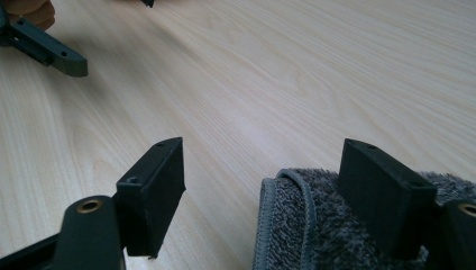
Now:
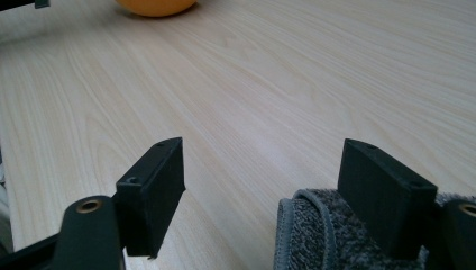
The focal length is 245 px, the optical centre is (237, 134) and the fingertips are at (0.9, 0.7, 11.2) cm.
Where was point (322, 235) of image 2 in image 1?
[303, 212]
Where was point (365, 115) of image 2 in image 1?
[349, 98]
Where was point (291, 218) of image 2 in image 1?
[273, 197]
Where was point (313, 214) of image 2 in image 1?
[295, 192]
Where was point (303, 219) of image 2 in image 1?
[285, 198]
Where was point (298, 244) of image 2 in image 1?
[279, 222]
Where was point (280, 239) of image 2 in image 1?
[261, 217]
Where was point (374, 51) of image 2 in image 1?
[359, 35]
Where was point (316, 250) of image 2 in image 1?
[297, 227]
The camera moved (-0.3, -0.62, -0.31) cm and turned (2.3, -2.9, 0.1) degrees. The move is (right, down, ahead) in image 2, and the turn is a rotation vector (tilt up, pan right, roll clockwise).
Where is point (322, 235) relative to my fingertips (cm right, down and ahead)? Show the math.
Match in image 1: (303, 212)
Lens distortion: small
Corrected for the turn = (303, 212) rotated by (-2.3, 2.9, -0.1) degrees = (318, 224)
Shift in y = 224 − 235 = -11 px
Pixels from centre = 224 − 134 = 90 px
Depth = (focal length × move down − pixels from centre × move ahead) / shift = (245 × (-0.62) − 90 × (-0.31)) / (-11) = (-151.9 − (-27.9)) / (-11) = -124 / (-11) = 11.3 cm
Right of the camera = (x − centre x) × depth / focal length = (322 − 237) × 11.3 / 245 = 3.9 cm
Down from the camera = (y − centre y) × depth / focal length = (235 − 134) × 11.3 / 245 = 4.7 cm
From the fingertips = (right, down, depth) − fingertips = (3.9, 4.7, 11.3) − (0.9, 0.7, 11.2) = (3.0, 4.0, 0.1) cm
Between the fingers? no
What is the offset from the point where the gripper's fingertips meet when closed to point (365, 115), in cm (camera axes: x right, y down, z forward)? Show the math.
Match in image 1: (349, 98)
Lens distortion: small
Corrected for the turn = (349, 98) rotated by (-2.3, 2.9, -0.1) degrees = (364, 107)
Shift in y = 107 − 115 = -8 px, too small to triangulate
Depth by eye ≈ 20.4 cm
Right of the camera = (x − centre x) × depth / focal length = (365 − 237) × 20.4 / 245 = 10.7 cm
Down from the camera = (y − centre y) × depth / focal length = (115 − 134) × 20.4 / 245 = -1.6 cm
From the fingertips = (right, down, depth) − fingertips = (10.7, -1.6, 20.4) − (0.9, 0.7, 11.2) = (9.8, -2.3, 9.2) cm
Between the fingers? no
